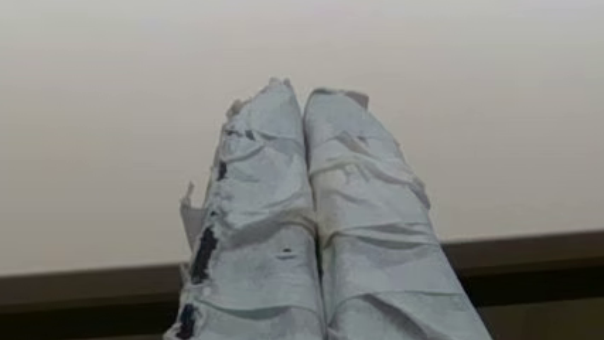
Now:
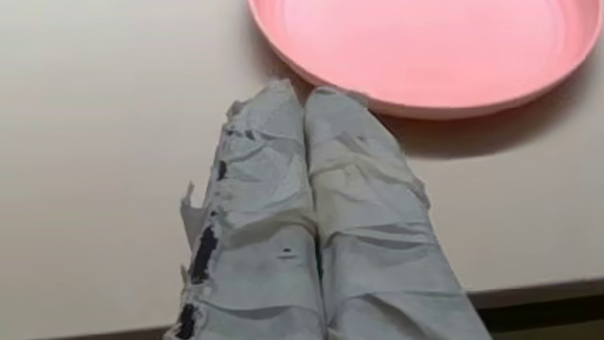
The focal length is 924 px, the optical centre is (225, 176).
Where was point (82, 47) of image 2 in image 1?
out of view
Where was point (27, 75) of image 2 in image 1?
out of view
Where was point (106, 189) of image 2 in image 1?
out of view
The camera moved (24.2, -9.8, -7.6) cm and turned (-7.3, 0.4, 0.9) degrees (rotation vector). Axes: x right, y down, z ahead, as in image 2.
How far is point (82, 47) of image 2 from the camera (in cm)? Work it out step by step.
Same point in image 1: out of view, so can't triangulate
Depth ≈ 52.6 cm
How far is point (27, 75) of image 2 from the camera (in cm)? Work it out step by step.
Same point in image 1: out of view, so can't triangulate
Depth ≈ 51.1 cm
